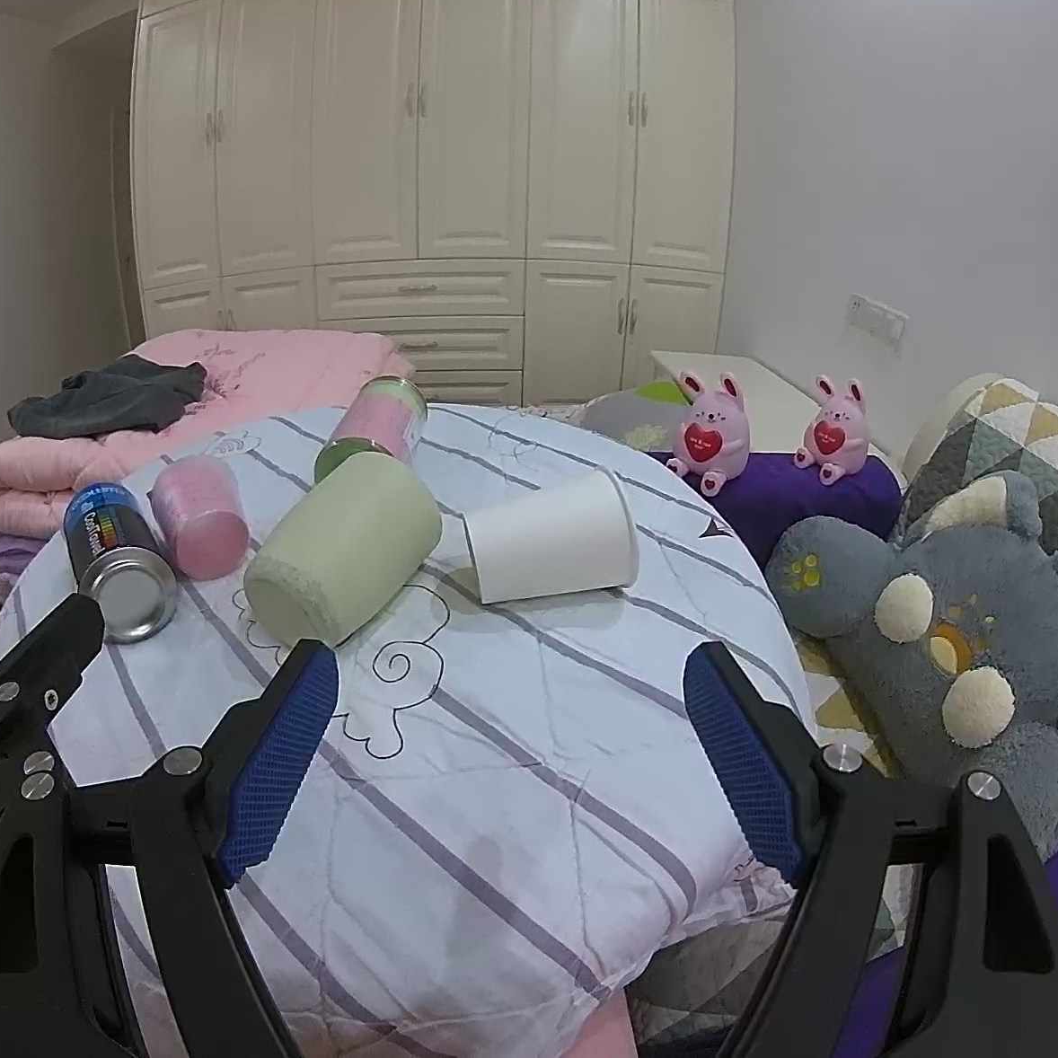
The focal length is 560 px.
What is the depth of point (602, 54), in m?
1.492
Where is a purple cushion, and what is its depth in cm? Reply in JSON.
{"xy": [770, 496], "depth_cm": 74.5}
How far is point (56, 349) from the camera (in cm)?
227.5
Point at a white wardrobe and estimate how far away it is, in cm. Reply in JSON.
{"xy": [445, 123], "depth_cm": 162.2}
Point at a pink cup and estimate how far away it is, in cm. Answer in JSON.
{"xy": [196, 492], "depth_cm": 31.8}
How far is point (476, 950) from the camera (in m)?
0.149
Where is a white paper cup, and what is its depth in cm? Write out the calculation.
Location: (570, 536)
Opposite edges: (472, 560), (632, 523)
Span in pixels = √((632 - 472)² + (560 - 523)²) = 164 px
Physical span ≈ 8.7 cm
Depth = focal length · physical span / span in pixels = 560 · 8.7 / 164 = 29.7 cm
